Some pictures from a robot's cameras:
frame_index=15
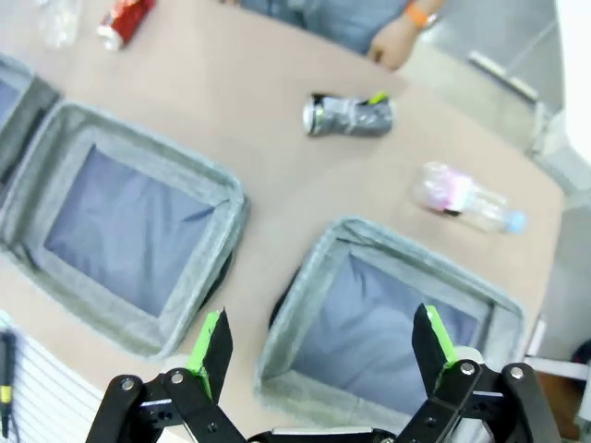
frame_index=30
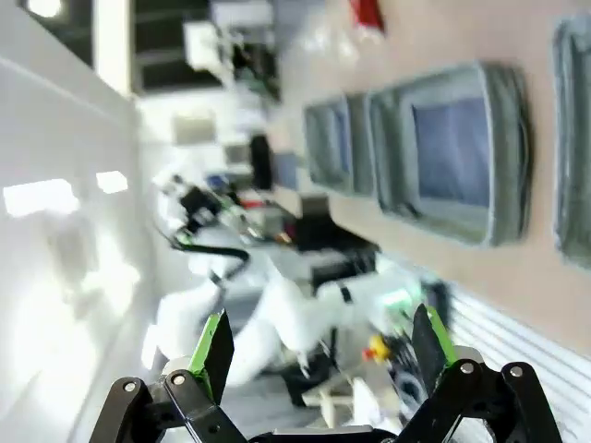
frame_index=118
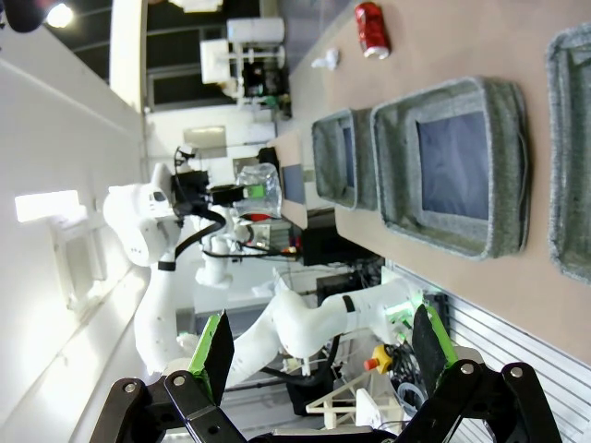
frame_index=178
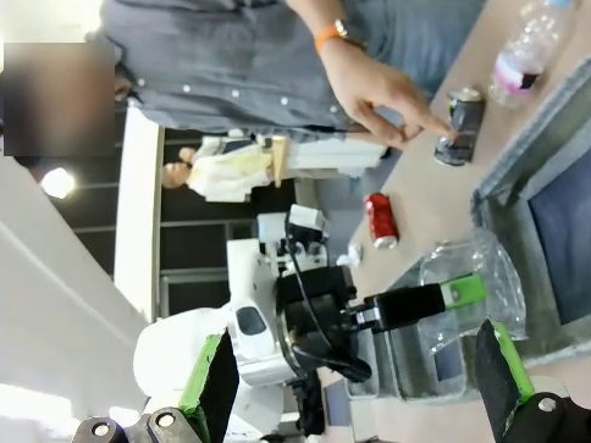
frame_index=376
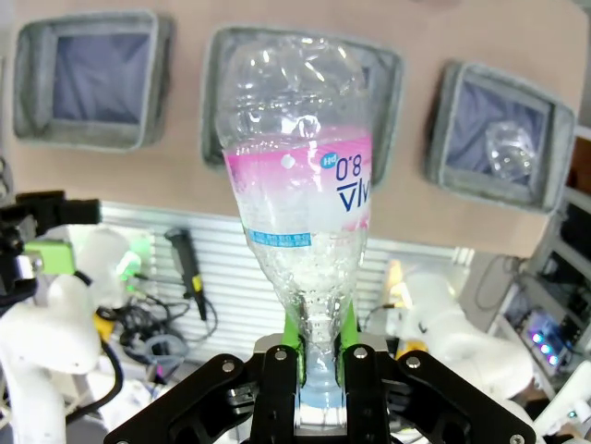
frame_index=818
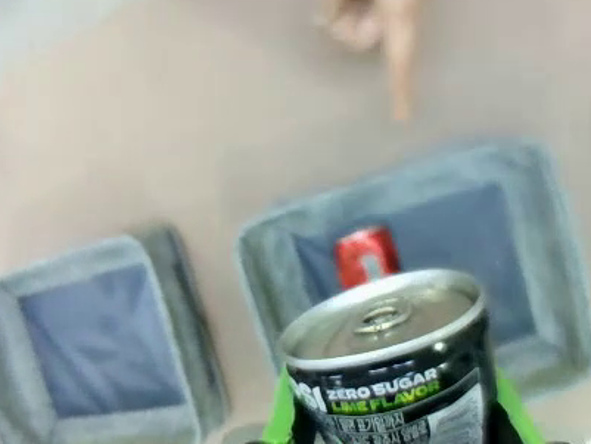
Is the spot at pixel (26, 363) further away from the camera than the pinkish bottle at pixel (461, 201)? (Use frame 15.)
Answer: yes
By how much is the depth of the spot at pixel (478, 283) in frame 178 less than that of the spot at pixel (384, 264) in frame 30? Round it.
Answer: 27 in
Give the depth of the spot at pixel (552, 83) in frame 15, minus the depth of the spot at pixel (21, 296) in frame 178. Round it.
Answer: -36 in
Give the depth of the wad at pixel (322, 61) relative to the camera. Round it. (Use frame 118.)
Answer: roughly 35 in
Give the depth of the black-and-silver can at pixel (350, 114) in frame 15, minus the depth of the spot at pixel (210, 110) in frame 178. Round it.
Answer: -16 in
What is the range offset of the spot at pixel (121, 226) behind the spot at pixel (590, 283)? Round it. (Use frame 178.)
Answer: roughly 239 in
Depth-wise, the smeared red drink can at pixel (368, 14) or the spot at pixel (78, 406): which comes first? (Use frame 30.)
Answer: the smeared red drink can at pixel (368, 14)
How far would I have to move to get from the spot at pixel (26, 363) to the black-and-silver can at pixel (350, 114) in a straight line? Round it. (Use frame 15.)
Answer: roughly 28 in
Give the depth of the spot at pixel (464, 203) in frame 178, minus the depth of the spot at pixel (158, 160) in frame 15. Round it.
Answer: 10 in
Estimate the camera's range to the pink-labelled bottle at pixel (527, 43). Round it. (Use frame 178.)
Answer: roughly 17 in
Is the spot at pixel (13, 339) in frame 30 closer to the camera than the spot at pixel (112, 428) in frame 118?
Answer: no
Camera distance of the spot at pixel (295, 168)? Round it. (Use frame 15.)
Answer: roughly 17 in
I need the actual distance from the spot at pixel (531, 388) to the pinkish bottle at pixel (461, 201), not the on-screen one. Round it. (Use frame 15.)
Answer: roughly 14 in
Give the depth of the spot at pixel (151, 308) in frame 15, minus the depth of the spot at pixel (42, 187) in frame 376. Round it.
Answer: -7 in
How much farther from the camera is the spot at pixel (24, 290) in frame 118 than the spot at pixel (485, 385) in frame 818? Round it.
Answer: 60 in
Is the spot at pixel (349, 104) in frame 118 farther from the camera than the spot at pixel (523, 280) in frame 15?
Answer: yes
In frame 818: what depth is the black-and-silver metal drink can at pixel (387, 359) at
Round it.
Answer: roughly 4 in
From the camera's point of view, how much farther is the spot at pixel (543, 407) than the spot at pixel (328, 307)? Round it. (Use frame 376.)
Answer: roughly 51 in
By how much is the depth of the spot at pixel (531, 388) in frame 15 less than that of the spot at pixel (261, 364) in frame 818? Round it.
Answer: 18 in
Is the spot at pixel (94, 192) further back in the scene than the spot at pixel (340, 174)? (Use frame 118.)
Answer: yes
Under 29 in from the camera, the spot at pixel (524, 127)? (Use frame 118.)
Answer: yes
